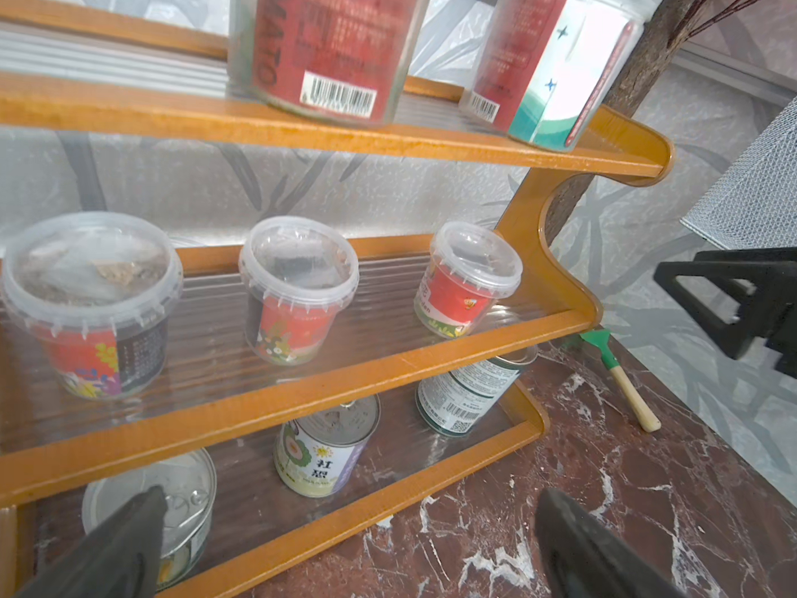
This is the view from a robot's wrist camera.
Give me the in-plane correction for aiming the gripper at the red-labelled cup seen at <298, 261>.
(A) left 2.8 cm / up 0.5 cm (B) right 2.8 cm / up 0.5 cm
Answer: (A)
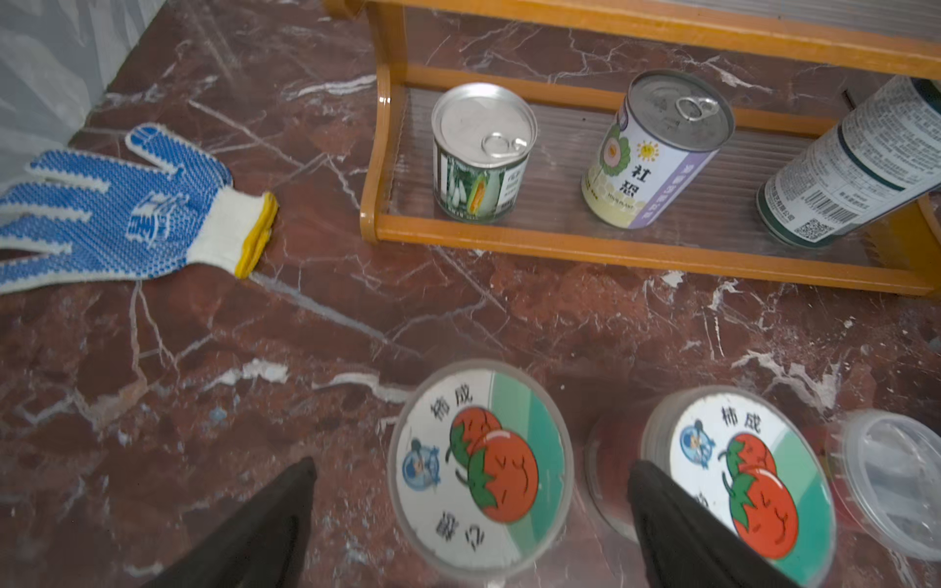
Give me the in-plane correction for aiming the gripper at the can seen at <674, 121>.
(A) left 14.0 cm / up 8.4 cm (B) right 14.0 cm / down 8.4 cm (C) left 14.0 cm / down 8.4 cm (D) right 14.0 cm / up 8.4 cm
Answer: (D)
